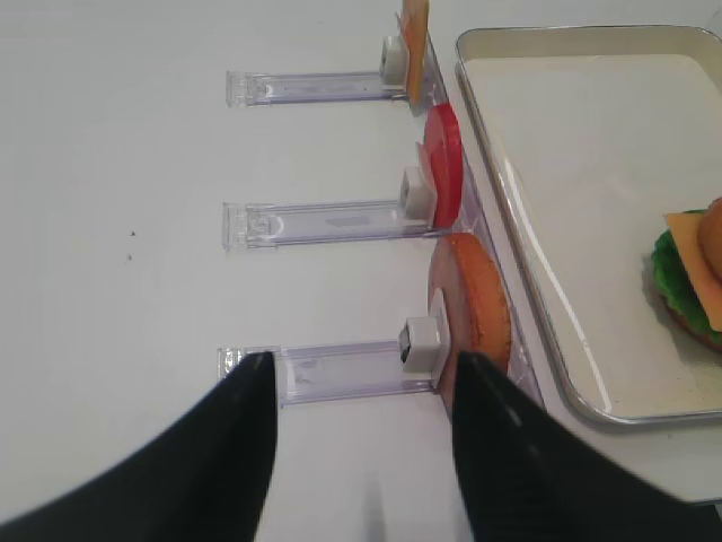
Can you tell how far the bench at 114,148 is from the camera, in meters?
about 0.455 m
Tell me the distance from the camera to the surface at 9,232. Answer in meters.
about 0.407 m
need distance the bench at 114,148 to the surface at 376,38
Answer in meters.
about 0.265 m
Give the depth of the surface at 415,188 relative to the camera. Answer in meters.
about 0.373 m
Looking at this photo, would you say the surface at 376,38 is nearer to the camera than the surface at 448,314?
no
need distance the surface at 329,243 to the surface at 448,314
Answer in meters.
about 0.132 m
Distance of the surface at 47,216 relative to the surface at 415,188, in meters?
about 0.274 m
